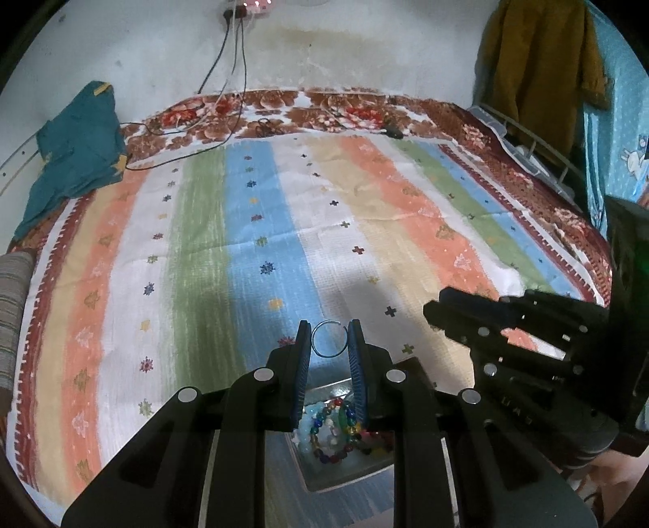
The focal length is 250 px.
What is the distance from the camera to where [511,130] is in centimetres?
83.5

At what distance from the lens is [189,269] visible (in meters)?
0.332

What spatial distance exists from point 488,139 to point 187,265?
1243 millimetres

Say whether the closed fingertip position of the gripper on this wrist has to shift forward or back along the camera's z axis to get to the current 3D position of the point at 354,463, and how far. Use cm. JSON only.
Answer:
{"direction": "forward", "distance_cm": 6.6}

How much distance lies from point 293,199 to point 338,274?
19.0 centimetres

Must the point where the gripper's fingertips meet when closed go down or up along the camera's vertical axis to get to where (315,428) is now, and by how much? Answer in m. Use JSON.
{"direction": "down", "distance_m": 0.131}

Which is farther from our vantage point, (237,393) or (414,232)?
(414,232)

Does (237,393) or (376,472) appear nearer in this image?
(237,393)

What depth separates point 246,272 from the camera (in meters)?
0.344

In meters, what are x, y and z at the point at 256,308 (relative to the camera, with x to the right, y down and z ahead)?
(-0.093, 0.052, 0.311)

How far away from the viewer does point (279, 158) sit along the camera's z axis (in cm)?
55.8

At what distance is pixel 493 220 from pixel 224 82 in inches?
39.45

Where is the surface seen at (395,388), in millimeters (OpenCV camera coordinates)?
(22, 40, 73)

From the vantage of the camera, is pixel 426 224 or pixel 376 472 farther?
pixel 426 224

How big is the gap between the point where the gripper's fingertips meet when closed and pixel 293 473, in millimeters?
181

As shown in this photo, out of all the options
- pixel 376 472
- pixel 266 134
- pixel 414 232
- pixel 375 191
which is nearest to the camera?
pixel 376 472

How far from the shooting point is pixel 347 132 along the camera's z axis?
711mm

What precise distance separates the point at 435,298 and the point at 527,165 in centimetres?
100.3

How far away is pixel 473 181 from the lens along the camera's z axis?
2.120 ft

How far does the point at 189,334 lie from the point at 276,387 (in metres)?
0.252

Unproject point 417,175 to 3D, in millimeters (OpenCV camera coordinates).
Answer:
(232, -240, 588)

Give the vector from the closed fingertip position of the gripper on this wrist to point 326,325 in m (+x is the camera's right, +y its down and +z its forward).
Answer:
(-0.002, 0.037, 0.177)

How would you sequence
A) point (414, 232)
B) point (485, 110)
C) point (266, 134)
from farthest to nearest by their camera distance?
point (485, 110), point (266, 134), point (414, 232)

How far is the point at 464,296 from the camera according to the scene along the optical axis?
150mm

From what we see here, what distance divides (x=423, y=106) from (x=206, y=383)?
1.206 meters

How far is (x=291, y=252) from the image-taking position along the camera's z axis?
14.73 inches

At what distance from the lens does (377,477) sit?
0.604 feet
